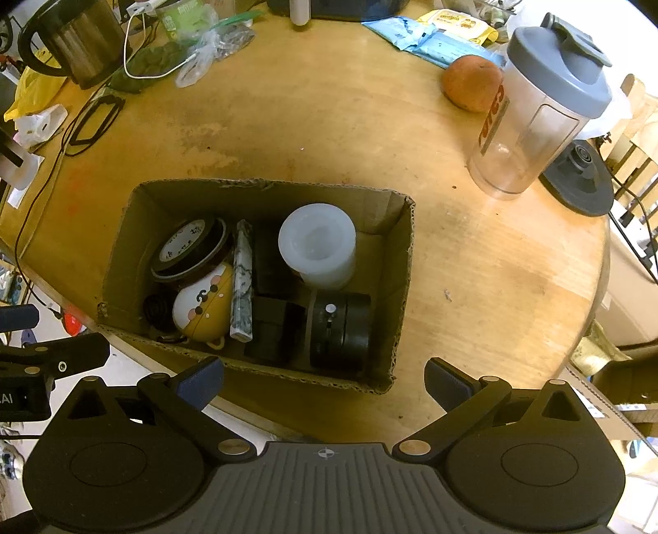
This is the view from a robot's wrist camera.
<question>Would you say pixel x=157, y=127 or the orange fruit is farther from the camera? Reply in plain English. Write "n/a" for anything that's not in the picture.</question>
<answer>Depth comparison of pixel x=157, y=127 and the orange fruit: the farther is pixel x=157, y=127.</answer>
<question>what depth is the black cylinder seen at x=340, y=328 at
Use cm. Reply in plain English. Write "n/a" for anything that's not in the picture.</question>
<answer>The camera's distance to the black cylinder seen at x=340, y=328 comes out to 19.5 centimetres.</answer>
